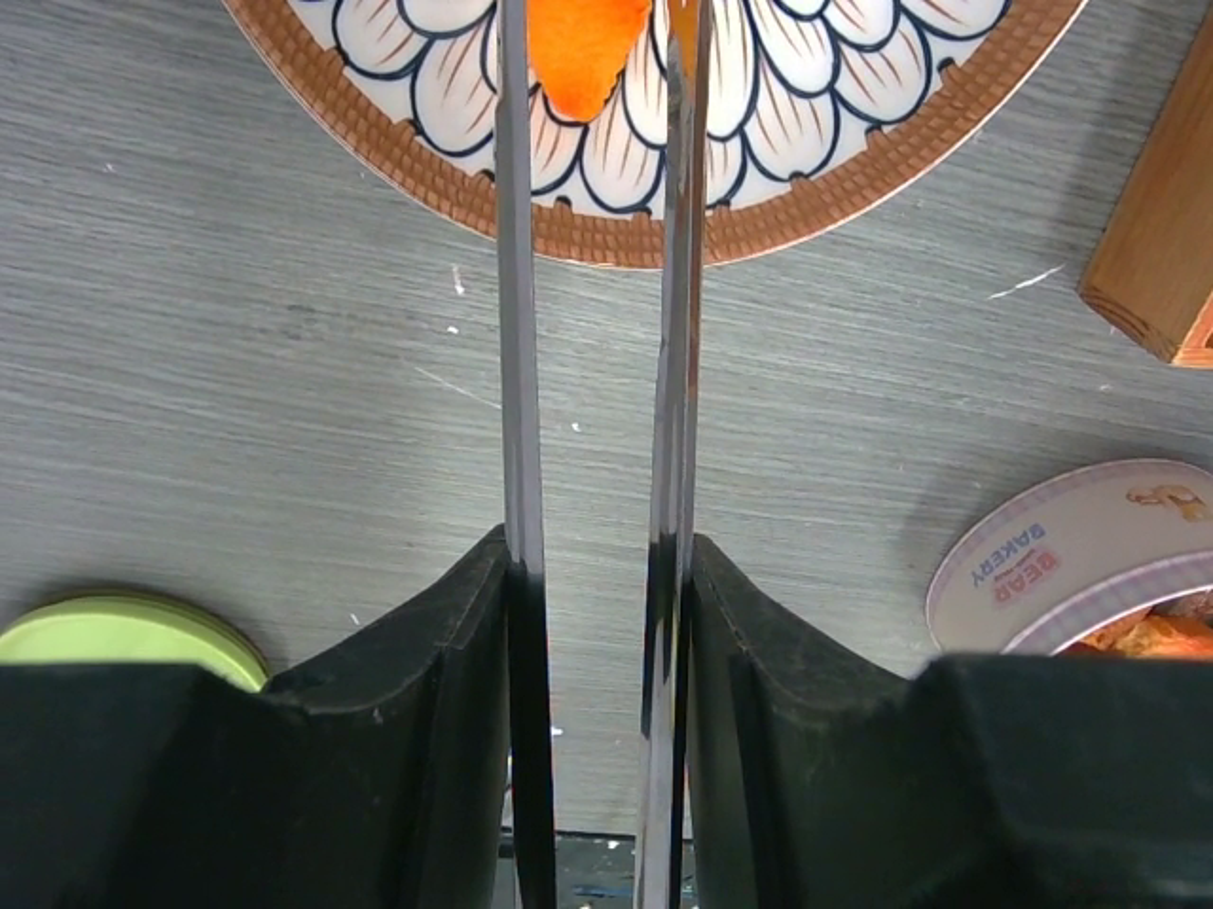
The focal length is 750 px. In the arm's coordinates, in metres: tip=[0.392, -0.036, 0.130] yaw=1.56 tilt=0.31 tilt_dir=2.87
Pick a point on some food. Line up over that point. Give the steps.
Food: pixel (582, 38)
Going straight down, the gripper lands at: (574, 315)
Error right in the image ≈ 0.002 m
Error up in the image ≈ 0.082 m
Image right, in the arm's axes = (cos(yaw), sin(yaw)) = (cos(1.56), sin(1.56)) = (0.011, 1.000)
Image up, in the arm's axes = (-sin(yaw), cos(yaw)) = (-1.000, 0.011)
Move = error right × image right + error up × image up = 0.002 × (0.011, 1.000) + 0.082 × (-1.000, 0.011) = (-0.082, 0.003) m
New position = tip + move = (0.392, -0.036) + (-0.082, 0.003) = (0.310, -0.033) m
Length of the move = √((-0.082)² + 0.003²) = 0.082 m
Lined up before moving (within 0.02 m)? 0.082 ≥ 0.02, so no
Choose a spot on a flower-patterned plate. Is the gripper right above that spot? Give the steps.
Flower-patterned plate: pixel (844, 99)
Going straight down, the gripper lands at: (574, 315)
Error right in the image ≈ 0.069 m
Error up in the image ≈ 0.069 m
Image right, in the arm's axes = (cos(yaw), sin(yaw)) = (cos(1.56), sin(1.56)) = (0.011, 1.000)
Image up, in the arm's axes = (-sin(yaw), cos(yaw)) = (-1.000, 0.011)
Move = error right × image right + error up × image up = 0.069 × (0.011, 1.000) + 0.069 × (-1.000, 0.011) = (-0.068, 0.070) m
New position = tip + move = (0.392, -0.036) + (-0.068, 0.070) = (0.324, 0.034) m
Length of the move = √((-0.068)² + 0.070²) = 0.098 m
Lined up (within 0.02 m)? 0.098 ≥ 0.02, so no
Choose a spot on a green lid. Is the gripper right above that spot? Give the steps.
Green lid: pixel (127, 625)
Going straight down, the gripper lands at: (574, 315)
Error right in the image ≈ -0.181 m
Error up in the image ≈ -0.124 m
Image right, in the arm's axes = (cos(yaw), sin(yaw)) = (cos(1.56), sin(1.56)) = (0.011, 1.000)
Image up, in the arm's axes = (-sin(yaw), cos(yaw)) = (-1.000, 0.011)
Move = error right × image right + error up × image up = -0.181 × (0.011, 1.000) + (-0.124) × (-1.000, 0.011) = (0.122, -0.182) m
New position = tip + move = (0.392, -0.036) + (0.122, -0.182) = (0.514, -0.218) m
Length of the move = √(0.122² + (-0.182)²) = 0.219 m
Lined up (within 0.02 m)? 0.219 ≥ 0.02, so no
